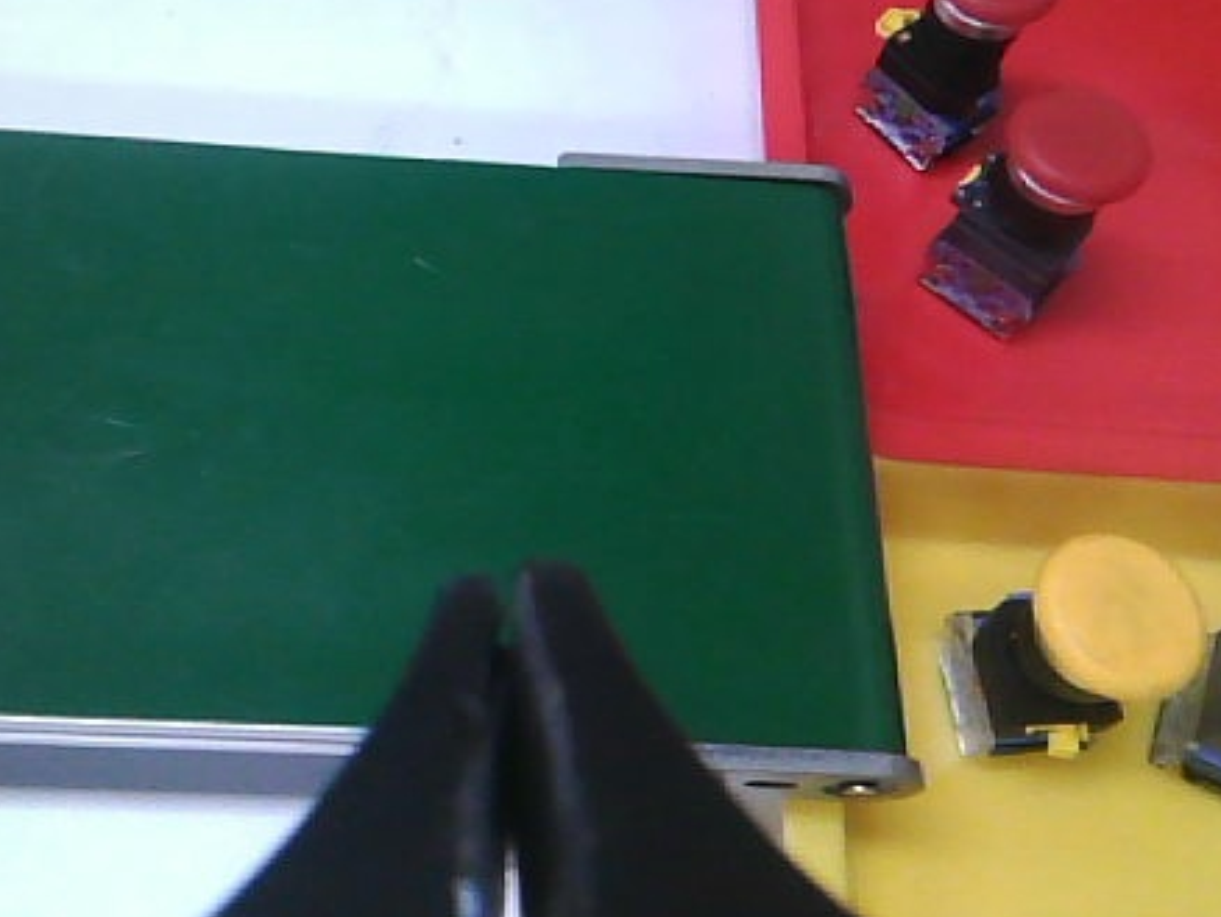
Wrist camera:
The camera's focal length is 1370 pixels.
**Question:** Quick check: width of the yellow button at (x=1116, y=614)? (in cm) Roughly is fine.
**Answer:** Approx. 4 centimeters.

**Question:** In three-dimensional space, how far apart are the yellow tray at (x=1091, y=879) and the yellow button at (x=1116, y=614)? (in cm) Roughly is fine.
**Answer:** Approx. 9 centimeters.

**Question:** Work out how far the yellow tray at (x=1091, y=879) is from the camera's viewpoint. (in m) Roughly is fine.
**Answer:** Approx. 0.34 meters.

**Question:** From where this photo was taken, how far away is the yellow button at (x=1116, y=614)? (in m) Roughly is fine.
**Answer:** Approx. 0.30 meters.

